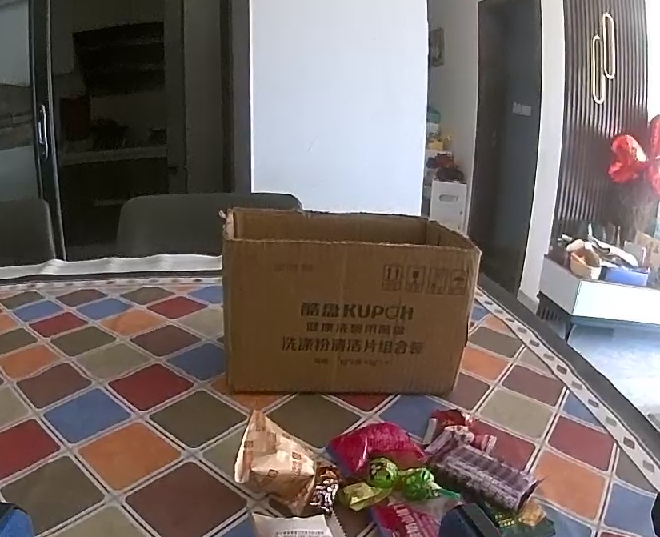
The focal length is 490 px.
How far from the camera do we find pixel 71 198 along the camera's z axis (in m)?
3.261

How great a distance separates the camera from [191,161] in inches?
70.14

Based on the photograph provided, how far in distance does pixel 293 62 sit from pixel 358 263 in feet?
4.278

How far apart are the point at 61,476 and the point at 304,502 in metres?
0.190

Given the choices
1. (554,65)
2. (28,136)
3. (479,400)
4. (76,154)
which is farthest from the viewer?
(76,154)

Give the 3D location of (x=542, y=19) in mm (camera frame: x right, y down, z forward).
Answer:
(1330, -1546, 2524)

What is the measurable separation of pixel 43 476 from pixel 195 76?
1.635m

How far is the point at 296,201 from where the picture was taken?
3.214 feet

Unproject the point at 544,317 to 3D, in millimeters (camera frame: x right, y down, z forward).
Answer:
(1273, 230, 2709)

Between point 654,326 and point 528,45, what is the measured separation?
193.3cm

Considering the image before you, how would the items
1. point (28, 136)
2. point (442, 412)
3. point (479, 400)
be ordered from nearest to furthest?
point (442, 412) → point (479, 400) → point (28, 136)

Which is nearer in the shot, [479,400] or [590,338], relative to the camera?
[479,400]

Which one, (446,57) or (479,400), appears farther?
(446,57)

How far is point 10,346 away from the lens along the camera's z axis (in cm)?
50.6

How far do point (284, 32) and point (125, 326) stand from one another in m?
1.258

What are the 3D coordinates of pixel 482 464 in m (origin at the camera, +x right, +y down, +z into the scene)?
(0.123, 0.143, 0.345)

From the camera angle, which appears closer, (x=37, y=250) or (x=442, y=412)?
(x=442, y=412)

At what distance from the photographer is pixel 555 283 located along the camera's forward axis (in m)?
2.540

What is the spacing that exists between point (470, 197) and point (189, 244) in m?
3.238

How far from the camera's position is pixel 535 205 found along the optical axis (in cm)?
285.2

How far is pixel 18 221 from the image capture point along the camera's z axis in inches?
36.80

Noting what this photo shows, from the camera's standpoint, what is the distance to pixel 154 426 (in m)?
0.388

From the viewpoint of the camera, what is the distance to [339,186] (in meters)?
1.678
